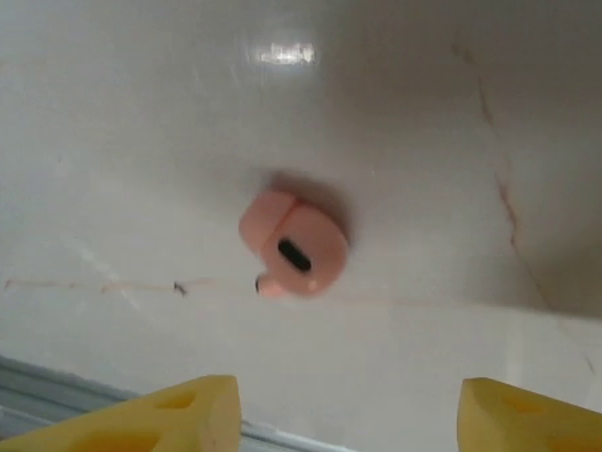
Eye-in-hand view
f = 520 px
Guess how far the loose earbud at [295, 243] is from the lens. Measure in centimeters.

Approx. 9.2 centimeters

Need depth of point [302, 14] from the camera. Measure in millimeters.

Approx. 72 millimeters

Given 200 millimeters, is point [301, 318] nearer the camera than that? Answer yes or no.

Yes

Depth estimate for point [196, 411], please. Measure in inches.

Approx. 3.1 inches

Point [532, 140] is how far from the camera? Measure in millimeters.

Approx. 72 millimeters

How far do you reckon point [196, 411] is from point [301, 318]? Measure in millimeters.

Approx. 55 millimeters

